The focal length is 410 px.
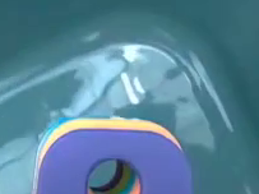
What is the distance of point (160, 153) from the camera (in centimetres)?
8.5

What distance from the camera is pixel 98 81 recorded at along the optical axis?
0.615ft

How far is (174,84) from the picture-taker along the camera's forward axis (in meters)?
0.188

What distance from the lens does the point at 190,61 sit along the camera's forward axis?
18.9cm

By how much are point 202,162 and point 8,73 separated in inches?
3.72

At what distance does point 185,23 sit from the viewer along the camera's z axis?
7.12 inches

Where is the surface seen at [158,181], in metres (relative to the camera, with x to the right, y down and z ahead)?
(0.006, 0.017, 0.083)

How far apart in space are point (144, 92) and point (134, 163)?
0.343 ft

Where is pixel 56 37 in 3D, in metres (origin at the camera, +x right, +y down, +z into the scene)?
(-0.032, -0.026, 0.181)

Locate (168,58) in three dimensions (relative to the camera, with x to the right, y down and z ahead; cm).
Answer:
(1.6, -1.6, 18.9)

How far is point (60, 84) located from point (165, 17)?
0.053 m

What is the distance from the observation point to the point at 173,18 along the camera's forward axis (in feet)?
0.595

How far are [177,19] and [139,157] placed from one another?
108mm

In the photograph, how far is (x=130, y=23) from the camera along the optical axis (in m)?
0.184

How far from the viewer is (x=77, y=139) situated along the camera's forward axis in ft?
0.271

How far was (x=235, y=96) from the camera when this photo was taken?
182 millimetres
